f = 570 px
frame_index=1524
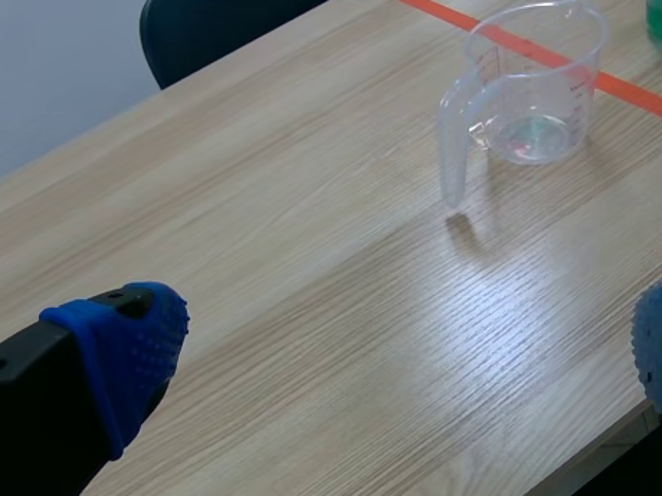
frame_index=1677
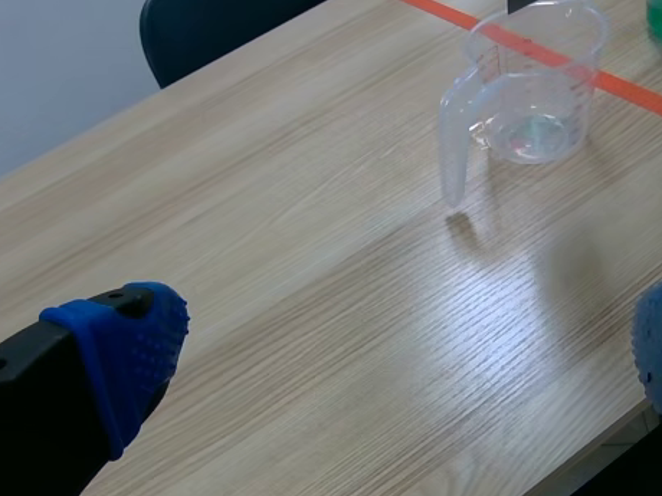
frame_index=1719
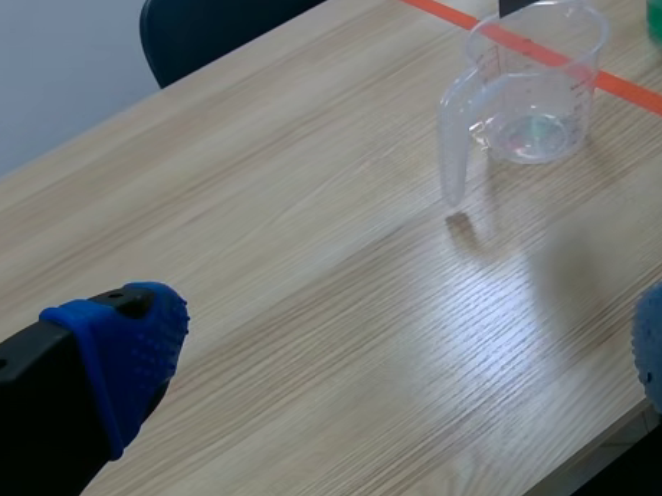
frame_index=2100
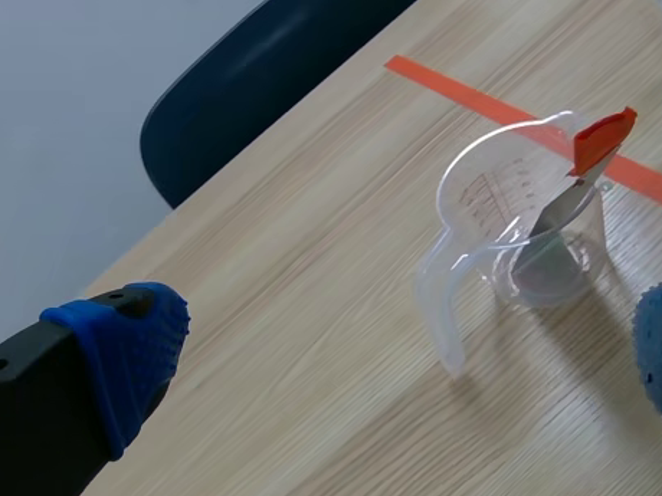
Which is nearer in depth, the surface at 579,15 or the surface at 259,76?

The surface at 579,15

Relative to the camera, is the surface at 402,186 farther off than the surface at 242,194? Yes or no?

No

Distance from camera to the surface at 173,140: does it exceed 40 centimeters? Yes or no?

Yes

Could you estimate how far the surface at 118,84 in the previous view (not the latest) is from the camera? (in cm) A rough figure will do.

102 centimeters

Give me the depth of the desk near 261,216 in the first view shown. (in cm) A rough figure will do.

47 centimeters

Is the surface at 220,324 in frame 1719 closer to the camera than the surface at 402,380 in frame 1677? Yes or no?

No

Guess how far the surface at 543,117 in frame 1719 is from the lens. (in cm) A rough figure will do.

38 centimeters

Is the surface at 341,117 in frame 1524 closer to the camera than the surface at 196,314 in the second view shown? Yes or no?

No

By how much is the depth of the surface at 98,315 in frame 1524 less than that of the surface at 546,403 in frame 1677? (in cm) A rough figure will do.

20 centimeters

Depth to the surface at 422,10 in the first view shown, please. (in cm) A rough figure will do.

63 centimeters

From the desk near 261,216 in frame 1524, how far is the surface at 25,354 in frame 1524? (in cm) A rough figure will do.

39 centimeters

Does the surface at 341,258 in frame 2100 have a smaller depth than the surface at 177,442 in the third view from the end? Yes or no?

No

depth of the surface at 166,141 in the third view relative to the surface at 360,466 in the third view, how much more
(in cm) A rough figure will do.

30 centimeters

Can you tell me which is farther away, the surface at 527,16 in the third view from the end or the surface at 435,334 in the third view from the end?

The surface at 527,16 in the third view from the end

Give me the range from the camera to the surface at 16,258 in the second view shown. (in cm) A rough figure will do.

53 centimeters

